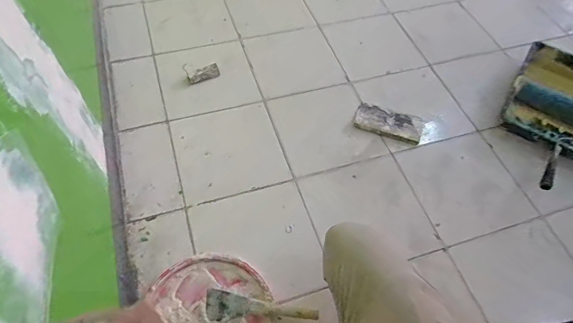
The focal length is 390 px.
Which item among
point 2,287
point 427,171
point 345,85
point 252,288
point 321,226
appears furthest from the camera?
point 345,85

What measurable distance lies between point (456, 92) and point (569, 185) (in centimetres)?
56.9

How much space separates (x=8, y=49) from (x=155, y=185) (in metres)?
0.538

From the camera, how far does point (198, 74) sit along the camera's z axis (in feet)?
4.107

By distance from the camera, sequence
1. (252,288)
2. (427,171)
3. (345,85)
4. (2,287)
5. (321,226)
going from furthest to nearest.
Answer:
(345,85)
(427,171)
(321,226)
(252,288)
(2,287)

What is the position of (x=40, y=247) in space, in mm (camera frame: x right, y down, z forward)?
(-314, 110, 498)

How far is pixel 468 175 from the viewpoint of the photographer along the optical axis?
1.122 meters

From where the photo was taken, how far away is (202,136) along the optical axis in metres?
1.138

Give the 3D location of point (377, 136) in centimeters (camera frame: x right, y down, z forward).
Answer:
(27.0, -7.5, 115.7)

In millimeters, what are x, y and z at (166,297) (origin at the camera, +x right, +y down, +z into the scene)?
(-267, 302, 874)

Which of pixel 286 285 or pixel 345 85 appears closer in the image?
pixel 286 285

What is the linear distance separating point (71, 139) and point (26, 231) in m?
0.295

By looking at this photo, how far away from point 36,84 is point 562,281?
3.903 ft

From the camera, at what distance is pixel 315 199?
3.379 ft

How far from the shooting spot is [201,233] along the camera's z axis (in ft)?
3.190

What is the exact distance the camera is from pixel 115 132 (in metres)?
1.111

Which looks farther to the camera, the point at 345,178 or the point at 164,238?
the point at 345,178

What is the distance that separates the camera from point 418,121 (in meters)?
1.177

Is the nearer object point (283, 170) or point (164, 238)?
point (164, 238)

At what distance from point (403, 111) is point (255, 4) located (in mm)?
735

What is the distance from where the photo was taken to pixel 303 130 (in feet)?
3.815

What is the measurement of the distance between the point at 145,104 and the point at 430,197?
879 millimetres

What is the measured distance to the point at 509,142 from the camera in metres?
1.147
